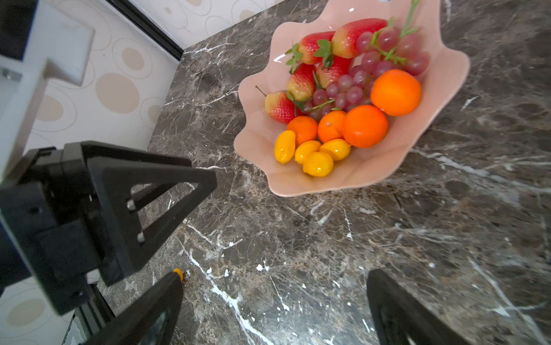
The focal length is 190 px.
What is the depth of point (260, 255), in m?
0.273
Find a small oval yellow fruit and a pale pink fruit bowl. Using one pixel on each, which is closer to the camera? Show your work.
Small oval yellow fruit: pixel (284, 151), depth ≈ 24.1 cm
Pale pink fruit bowl: pixel (370, 164), depth ≈ 18.5 cm
Depths: 18.5 < 24.1
Closer: pale pink fruit bowl
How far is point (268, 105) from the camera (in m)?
0.277
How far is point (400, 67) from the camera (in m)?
0.187
